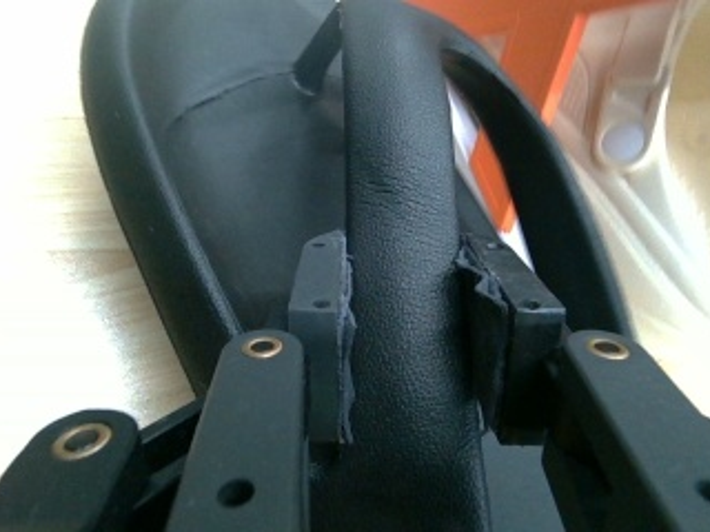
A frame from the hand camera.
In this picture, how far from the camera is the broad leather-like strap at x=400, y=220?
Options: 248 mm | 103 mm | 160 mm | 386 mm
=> 103 mm
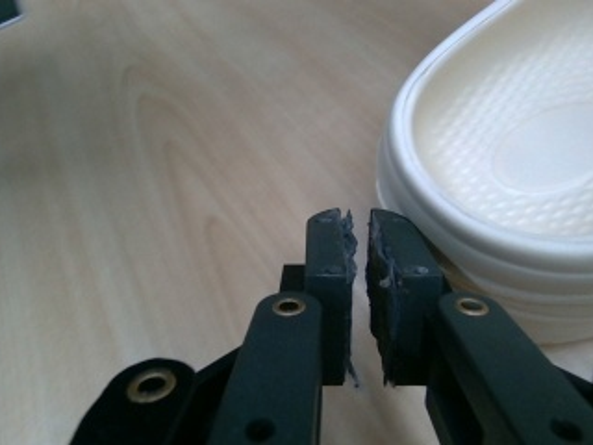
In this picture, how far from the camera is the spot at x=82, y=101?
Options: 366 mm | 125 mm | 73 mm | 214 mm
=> 214 mm
